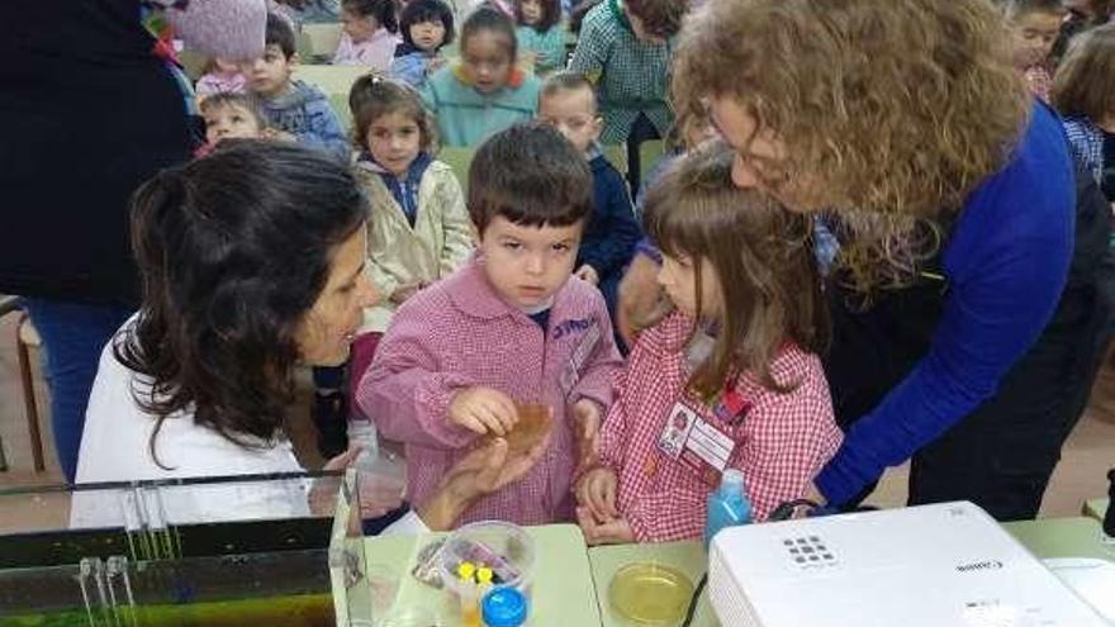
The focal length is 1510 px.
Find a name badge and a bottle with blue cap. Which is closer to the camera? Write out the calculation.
Name badge: pixel (696, 443), depth ≈ 175.9 cm
Bottle with blue cap: pixel (727, 506), depth ≈ 153.2 cm
Comparison: 153.2 < 175.9
Answer: bottle with blue cap
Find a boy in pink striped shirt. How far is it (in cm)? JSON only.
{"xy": [502, 332], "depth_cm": 189.2}
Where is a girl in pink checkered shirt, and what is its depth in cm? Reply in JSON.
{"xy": [716, 366], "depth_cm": 169.8}
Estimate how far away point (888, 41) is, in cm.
139.0
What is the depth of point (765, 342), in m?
1.674
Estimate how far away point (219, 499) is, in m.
1.282
